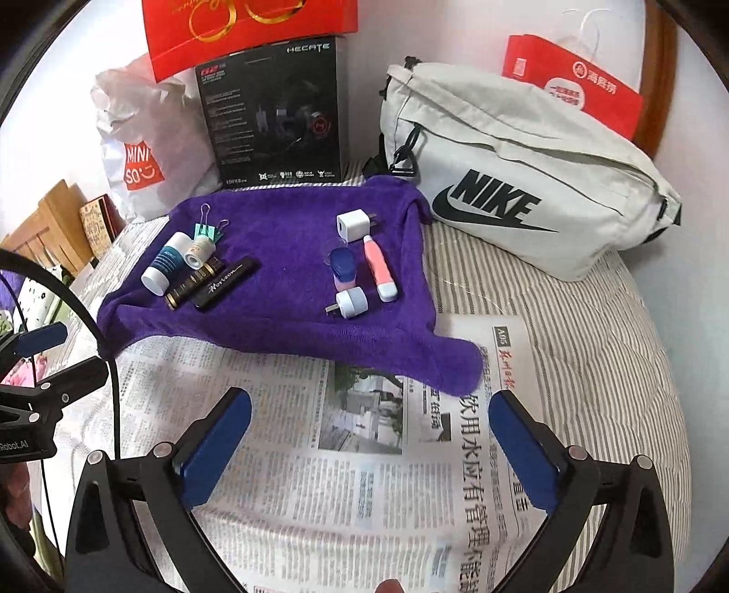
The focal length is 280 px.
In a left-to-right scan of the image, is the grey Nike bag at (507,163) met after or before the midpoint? after
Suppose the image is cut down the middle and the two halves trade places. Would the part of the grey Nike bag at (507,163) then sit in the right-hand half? no
